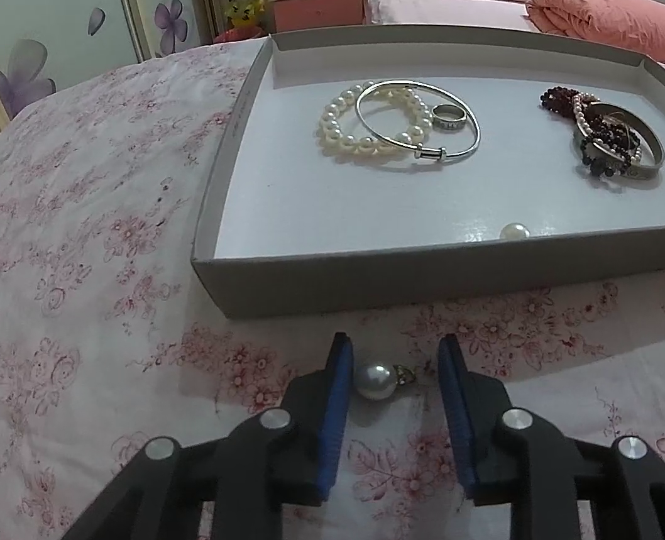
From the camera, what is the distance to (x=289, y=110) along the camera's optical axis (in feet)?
0.74

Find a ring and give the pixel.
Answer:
[449,117]

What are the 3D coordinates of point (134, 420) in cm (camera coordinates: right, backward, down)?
(-7.5, -12.1, 5.5)

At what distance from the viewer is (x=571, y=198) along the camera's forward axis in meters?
0.16

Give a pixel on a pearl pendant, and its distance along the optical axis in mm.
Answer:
(376,380), 116 mm

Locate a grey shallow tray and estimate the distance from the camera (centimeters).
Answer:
(398, 278), 12.1 centimeters

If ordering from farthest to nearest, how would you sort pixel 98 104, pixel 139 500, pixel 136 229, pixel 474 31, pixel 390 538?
pixel 98 104 > pixel 474 31 > pixel 136 229 > pixel 390 538 > pixel 139 500

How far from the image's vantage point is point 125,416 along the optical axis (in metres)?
0.12

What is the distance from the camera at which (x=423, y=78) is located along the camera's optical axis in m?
0.24

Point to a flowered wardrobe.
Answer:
(21, 1)

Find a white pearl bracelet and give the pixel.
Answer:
(335, 139)

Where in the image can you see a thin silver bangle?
(464, 152)

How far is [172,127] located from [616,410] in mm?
290

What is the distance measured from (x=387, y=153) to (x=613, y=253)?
0.12m

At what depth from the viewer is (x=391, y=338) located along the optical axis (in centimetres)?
13.1

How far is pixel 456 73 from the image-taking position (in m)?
0.24

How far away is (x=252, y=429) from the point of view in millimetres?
77

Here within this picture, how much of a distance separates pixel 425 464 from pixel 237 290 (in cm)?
8.1

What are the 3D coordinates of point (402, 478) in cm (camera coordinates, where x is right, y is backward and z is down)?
(1.9, -10.3, 6.3)

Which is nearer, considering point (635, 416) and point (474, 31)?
point (635, 416)

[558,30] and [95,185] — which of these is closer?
[95,185]

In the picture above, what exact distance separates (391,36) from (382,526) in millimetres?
283

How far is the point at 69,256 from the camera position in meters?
0.17
